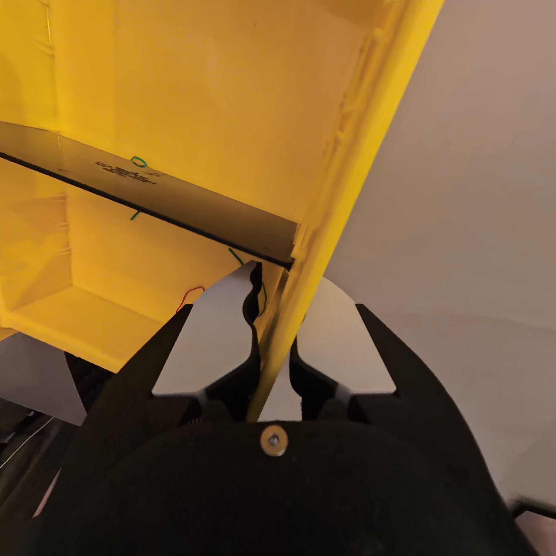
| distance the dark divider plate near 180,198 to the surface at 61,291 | 7 inches. |
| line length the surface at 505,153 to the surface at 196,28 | 7 inches. |
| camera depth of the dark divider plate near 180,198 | 5 inches. |
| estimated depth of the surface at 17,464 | 14 inches. |
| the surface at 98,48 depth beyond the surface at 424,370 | 3 inches. |
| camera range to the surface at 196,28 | 5 inches. |
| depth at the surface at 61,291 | 8 inches. |
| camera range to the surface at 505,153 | 5 inches. |
